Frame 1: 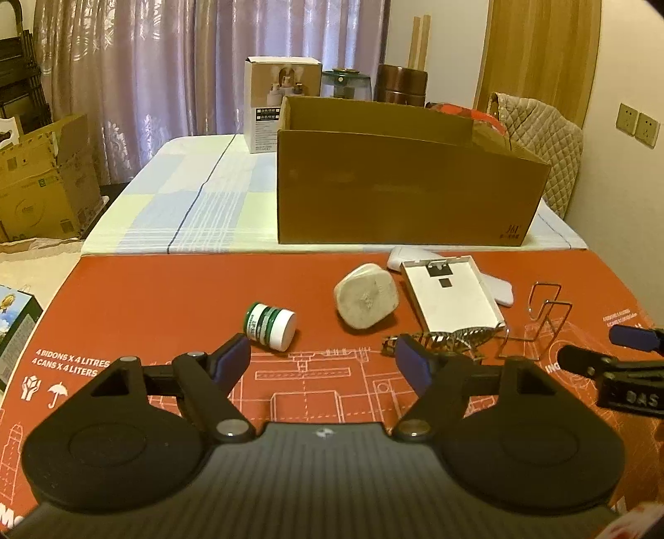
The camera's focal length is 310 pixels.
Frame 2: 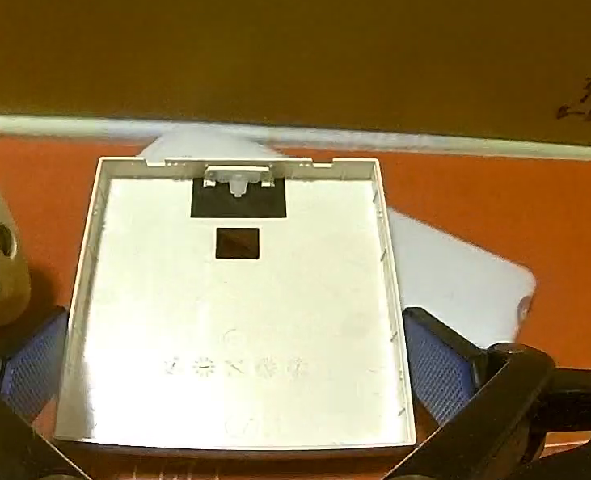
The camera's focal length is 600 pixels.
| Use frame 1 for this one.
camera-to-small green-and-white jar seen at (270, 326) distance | 21.6 cm |
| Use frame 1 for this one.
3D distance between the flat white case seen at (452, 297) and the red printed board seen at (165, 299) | 27.0 cm |
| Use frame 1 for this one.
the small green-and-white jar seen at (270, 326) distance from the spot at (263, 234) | 15.9 cm |
